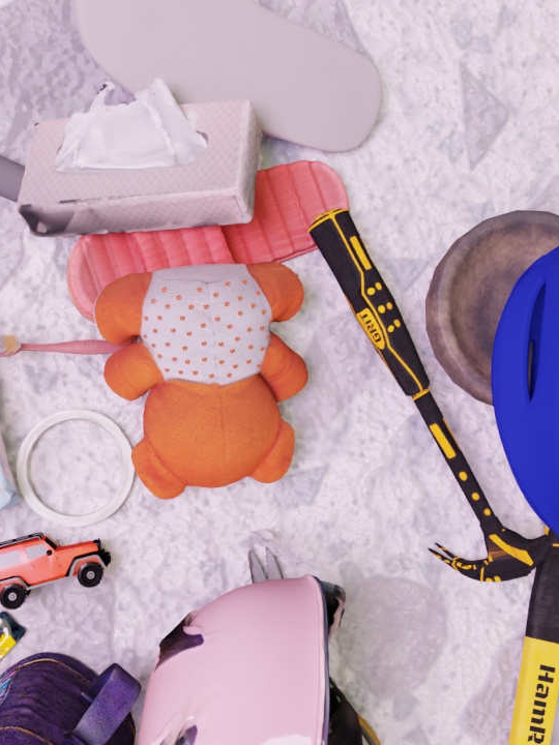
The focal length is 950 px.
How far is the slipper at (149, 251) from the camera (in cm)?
76.3
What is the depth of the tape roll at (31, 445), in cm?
75.4
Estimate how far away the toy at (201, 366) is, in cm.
72.4
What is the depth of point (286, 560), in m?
0.68
